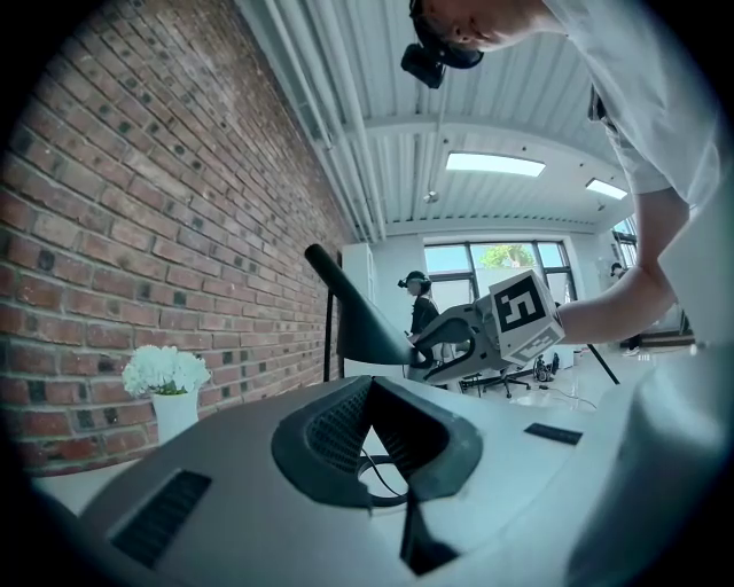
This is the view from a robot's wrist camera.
the surface at column 313, row 203 or the surface at column 278, row 333 in front = The surface at column 278, row 333.
the surface at column 278, row 333 to the surface at column 313, row 203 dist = 99.7 centimetres.
lens-to-surface at column 301, row 298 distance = 100.8 centimetres.
the surface at column 209, row 310 observed depth = 42.6 centimetres.
relative depth the surface at column 368, row 194 wrt the surface at column 392, row 372 = 65.1 centimetres.
the surface at column 392, row 372 ↔ the surface at column 423, row 335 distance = 132.2 centimetres.
the surface at column 423, row 335 camera range = 27.5 centimetres.
